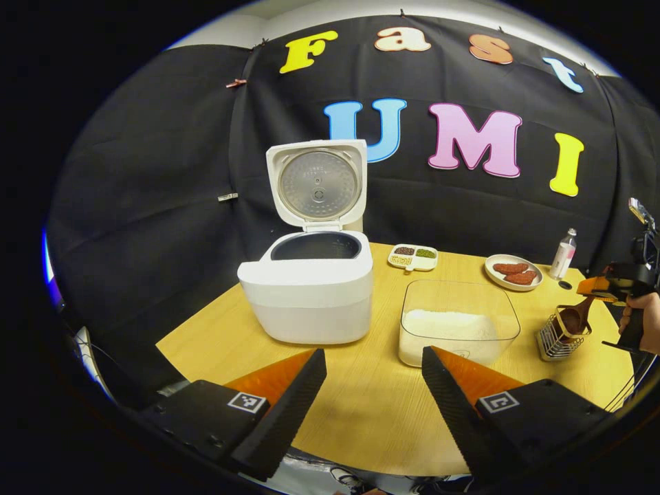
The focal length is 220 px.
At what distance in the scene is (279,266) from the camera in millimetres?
344

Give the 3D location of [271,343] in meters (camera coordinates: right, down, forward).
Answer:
(-0.132, 0.224, 0.411)

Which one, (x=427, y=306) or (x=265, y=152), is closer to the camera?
(x=427, y=306)

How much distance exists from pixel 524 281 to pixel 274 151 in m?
0.79

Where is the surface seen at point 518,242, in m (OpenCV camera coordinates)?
(0.695, -0.027, 0.599)

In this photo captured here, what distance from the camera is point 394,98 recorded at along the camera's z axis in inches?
24.04

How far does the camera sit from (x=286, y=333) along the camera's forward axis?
369 mm

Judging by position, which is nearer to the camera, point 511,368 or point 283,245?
point 511,368

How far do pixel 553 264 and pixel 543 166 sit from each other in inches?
16.23

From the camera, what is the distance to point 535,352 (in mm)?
243

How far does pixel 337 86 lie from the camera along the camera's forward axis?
0.67 metres

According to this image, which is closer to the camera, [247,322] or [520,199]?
[247,322]

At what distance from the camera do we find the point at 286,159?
0.48 metres

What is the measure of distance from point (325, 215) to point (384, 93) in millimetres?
602

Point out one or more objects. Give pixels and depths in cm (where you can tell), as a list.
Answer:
- chopstick holder [558, 337]
- wood table [369, 405]: 25.3 cm

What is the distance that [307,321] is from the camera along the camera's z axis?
344 millimetres

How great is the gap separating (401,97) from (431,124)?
0.554ft

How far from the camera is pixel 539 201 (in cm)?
50.6
